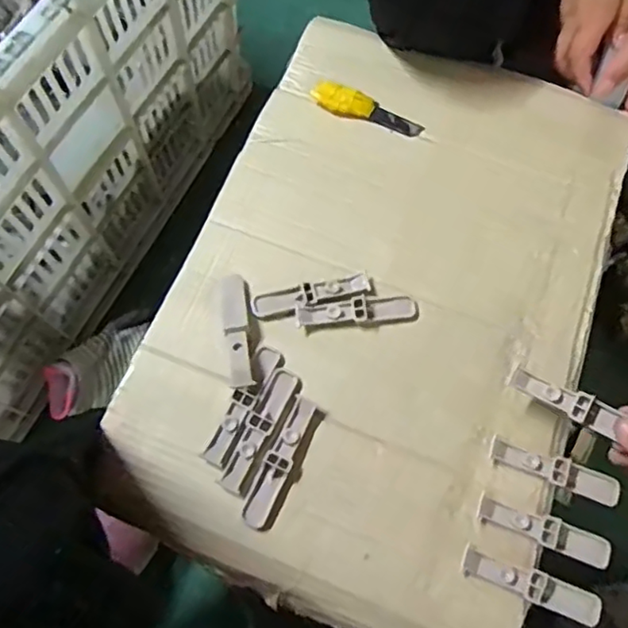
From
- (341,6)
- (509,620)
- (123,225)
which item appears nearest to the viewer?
(509,620)

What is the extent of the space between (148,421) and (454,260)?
0.297 meters

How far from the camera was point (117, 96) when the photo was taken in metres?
0.622

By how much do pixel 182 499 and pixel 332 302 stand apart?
192 mm

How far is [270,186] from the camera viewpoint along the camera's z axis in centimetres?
54.3

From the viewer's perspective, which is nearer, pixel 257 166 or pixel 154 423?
pixel 154 423

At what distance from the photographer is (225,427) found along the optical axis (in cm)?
45.8

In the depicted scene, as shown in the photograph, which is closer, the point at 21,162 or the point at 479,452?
the point at 479,452

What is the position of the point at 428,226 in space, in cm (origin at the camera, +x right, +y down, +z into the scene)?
(10.7, -8.2, 54.7)

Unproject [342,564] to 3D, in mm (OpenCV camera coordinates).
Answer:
(21, 182, 440)

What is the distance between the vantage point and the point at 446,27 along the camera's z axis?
604 mm

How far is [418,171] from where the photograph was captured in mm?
562

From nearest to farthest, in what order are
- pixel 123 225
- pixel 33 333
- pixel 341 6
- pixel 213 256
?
pixel 213 256, pixel 33 333, pixel 123 225, pixel 341 6

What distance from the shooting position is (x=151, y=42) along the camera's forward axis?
0.634 meters

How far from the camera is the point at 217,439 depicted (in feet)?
1.501

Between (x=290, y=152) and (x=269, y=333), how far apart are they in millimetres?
180

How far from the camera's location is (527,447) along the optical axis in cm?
46.6

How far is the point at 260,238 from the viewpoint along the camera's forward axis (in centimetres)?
52.8

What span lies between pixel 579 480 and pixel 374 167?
1.061 ft

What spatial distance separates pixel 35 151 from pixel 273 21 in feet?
2.225

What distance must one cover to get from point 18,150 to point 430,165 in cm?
38.2

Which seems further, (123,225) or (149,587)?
(123,225)

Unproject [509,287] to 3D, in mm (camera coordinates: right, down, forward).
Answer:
(172, -23, 517)
